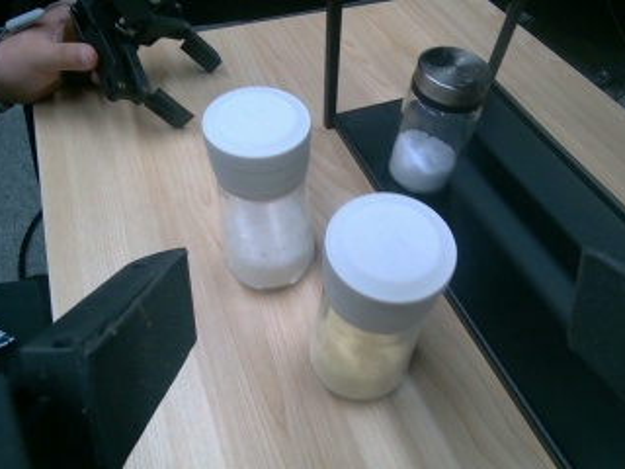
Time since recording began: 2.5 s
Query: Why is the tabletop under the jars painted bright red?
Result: It isn't red; it's light wood-coloured.
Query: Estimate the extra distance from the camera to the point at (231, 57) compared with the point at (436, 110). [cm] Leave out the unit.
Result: 19.4
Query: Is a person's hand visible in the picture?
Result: Yes, part of a hand can be seen at the upper left.
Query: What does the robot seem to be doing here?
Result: It seems to be handling shaker-like jars, perhaps moving them to or from the black rack.
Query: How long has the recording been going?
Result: It has been going for 2.5 seconds.
